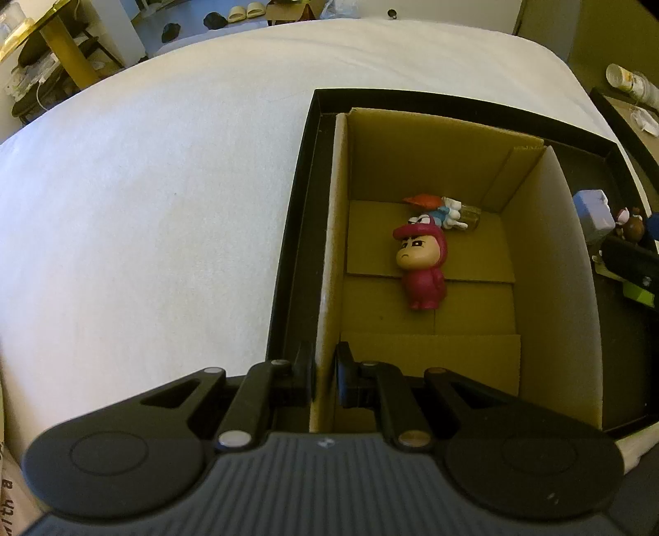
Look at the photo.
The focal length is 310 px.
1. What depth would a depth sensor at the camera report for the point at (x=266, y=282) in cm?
Looking through the camera, the point at (x=266, y=282) is about 23.4 cm away.
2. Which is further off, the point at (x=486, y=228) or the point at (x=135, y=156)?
Depth comparison of the point at (x=486, y=228) and the point at (x=135, y=156): the farther is the point at (x=135, y=156).
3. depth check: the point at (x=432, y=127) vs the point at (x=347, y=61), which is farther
Of the point at (x=432, y=127) and the point at (x=347, y=61), the more remote from the camera is the point at (x=347, y=61).
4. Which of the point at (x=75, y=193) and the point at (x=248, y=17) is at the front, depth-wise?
The point at (x=75, y=193) and the point at (x=248, y=17) differ in depth, and the closer of them is the point at (x=75, y=193).
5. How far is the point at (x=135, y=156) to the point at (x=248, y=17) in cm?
From the point at (x=135, y=156) to the point at (x=248, y=17) it is 148.8 cm.
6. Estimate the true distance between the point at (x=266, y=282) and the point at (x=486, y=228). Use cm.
The distance of the point at (x=266, y=282) from the point at (x=486, y=228) is about 18.0 cm.
